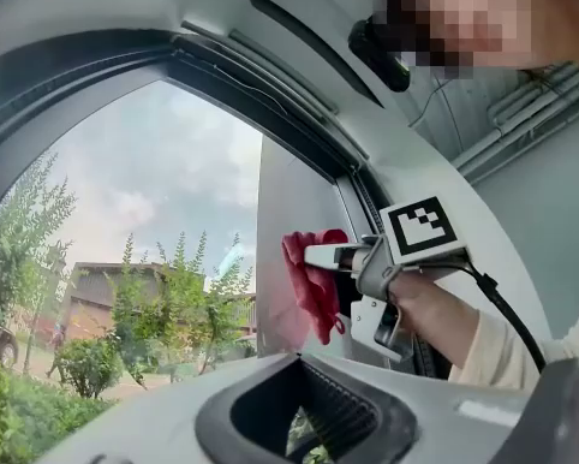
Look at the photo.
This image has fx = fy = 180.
Question: Which is farther out, pixel 185,248 or the cloth? It may not be in the frame, in which case answer "skip".
Answer: Pixel 185,248

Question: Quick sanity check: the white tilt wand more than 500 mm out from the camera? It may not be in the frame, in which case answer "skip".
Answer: skip

